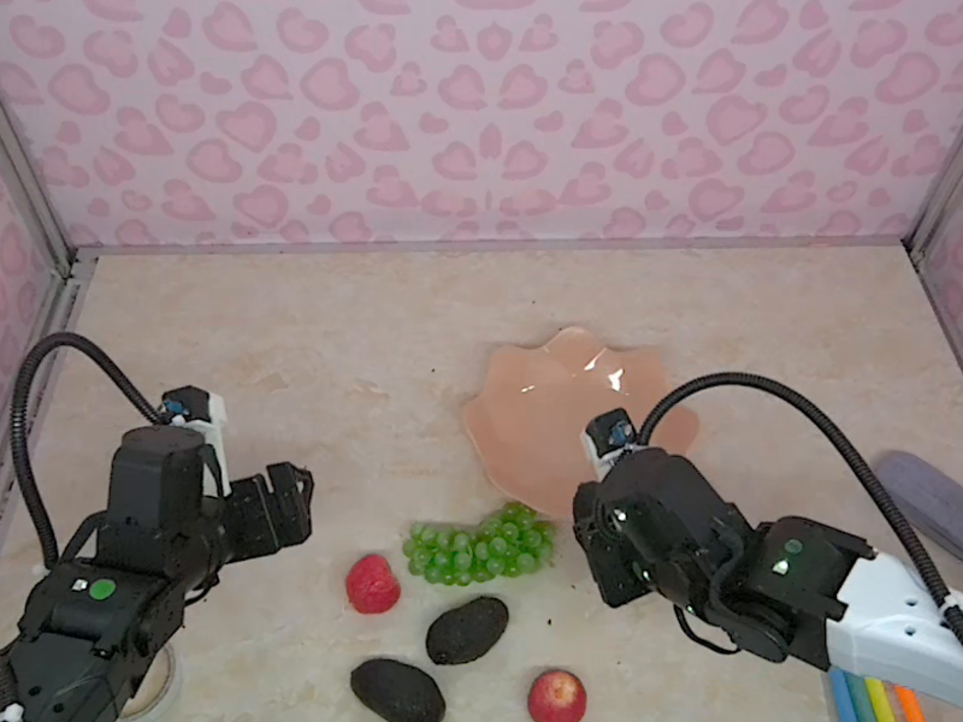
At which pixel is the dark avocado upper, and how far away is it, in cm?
(461, 633), 84.9 cm
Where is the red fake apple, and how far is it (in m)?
(556, 699), 0.812 m
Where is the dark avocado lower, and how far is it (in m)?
(406, 698), 0.807 m
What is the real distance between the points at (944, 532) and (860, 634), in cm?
49.9
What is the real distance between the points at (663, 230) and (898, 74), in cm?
34.2
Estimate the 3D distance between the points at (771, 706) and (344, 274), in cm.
71.3
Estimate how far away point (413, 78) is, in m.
1.074
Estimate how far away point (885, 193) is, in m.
1.207
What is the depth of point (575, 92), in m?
1.081
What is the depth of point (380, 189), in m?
1.205
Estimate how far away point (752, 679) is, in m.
0.869
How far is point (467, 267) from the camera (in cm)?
121.8
